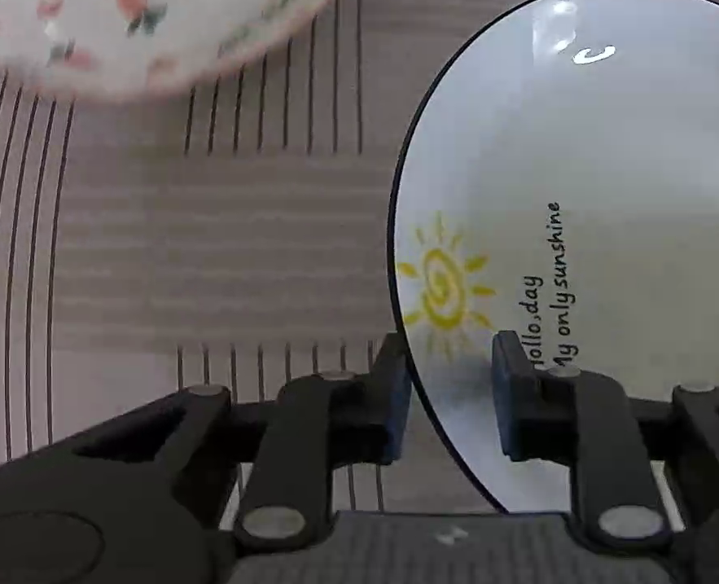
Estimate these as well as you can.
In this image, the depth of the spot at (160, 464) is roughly 0.077 metres.
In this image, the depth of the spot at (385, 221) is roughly 0.238 metres.
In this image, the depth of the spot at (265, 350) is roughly 0.226 metres.
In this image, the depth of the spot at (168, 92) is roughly 0.217 metres.
